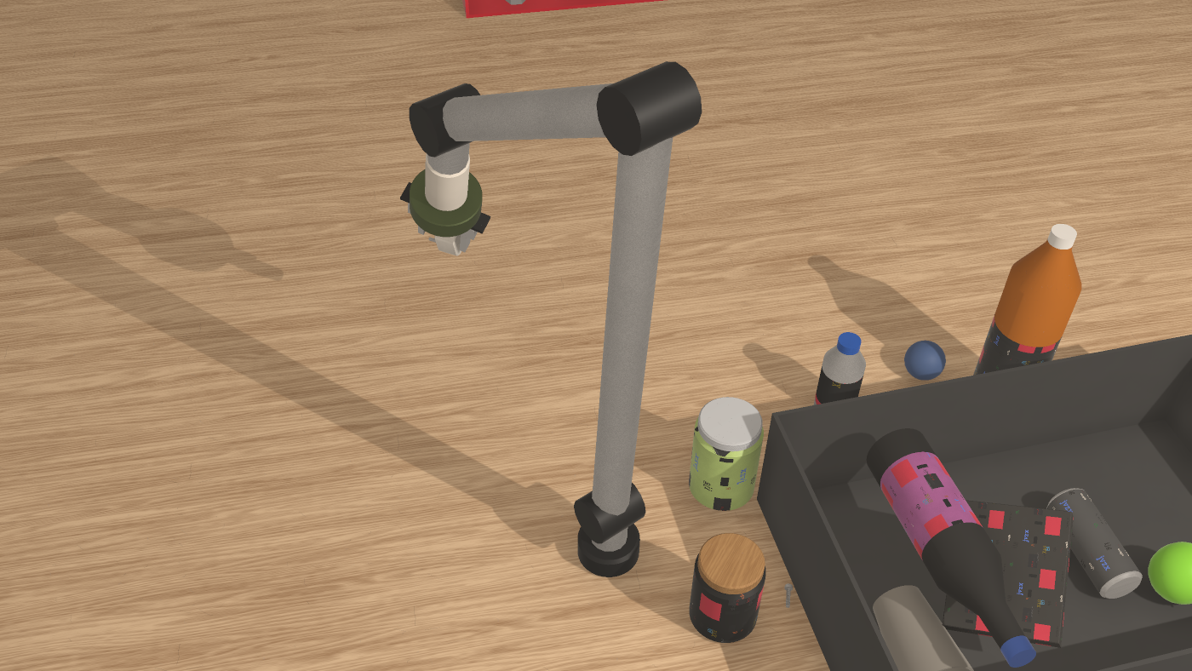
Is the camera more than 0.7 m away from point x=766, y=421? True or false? true
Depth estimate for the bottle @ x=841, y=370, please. 1.53 m from the camera.
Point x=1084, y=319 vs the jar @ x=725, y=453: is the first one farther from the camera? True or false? true
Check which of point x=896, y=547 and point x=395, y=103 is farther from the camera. point x=395, y=103
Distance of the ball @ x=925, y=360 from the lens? About 1.61 m.
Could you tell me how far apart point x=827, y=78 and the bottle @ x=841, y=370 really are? 0.87 m or so.
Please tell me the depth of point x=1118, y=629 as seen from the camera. Estimated at 1.37 m.
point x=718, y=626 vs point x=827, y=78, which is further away Farther: point x=827, y=78
